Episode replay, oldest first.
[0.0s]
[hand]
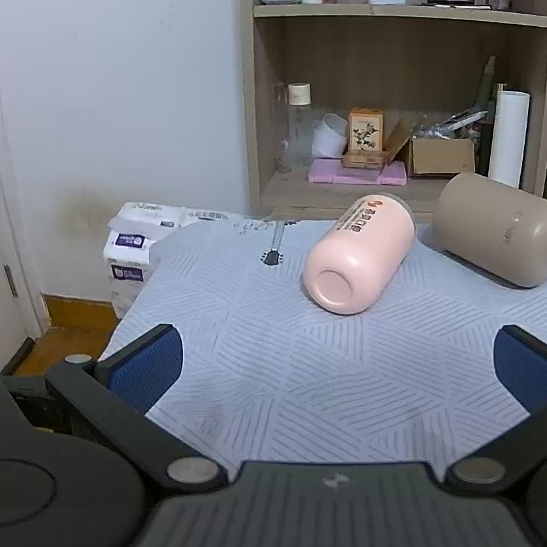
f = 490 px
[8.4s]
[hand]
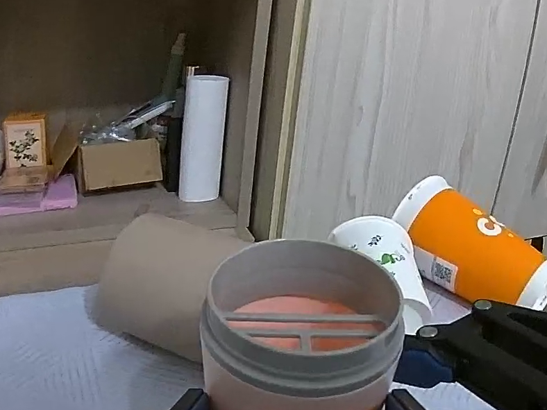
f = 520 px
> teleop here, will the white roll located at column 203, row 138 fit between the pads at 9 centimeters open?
yes
